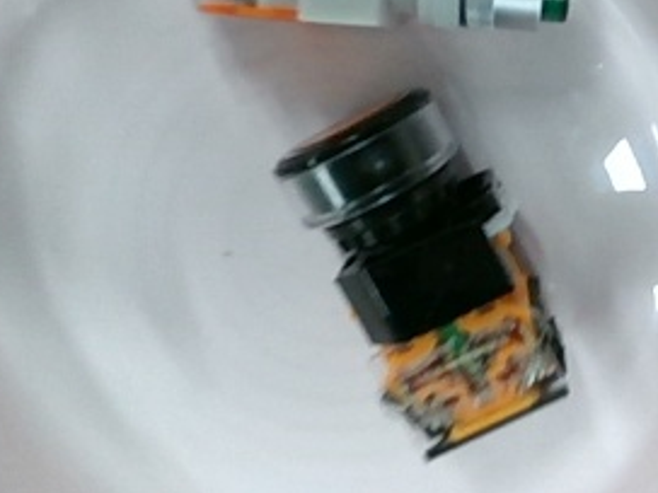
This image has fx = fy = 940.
the switch at (422, 281) depth from viewpoint: 7.2 inches
point (64, 71) to the switch at (422, 281) straight line: 3.6 inches
point (625, 274) depth: 7.7 inches
shallower of point (223, 264) and point (635, 138): point (635, 138)
distance camera to point (64, 71): 8.3 inches
point (625, 274) to point (170, 124) straight line: 4.1 inches
